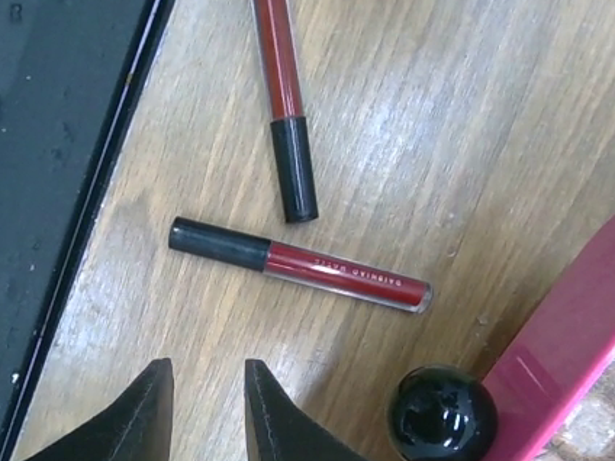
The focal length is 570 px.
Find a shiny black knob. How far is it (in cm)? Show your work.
Location: (444, 410)
Opposite edges: (389, 416), (496, 416)
Size in pixels = 496 - 389 = 107 px
True size ≈ 2.9 cm
Depth = focal length · true size / size in pixels = 570 · 2.9 / 107 = 15.4 cm
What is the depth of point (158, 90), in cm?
22.1
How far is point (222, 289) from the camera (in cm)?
23.3
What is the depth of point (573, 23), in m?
0.213
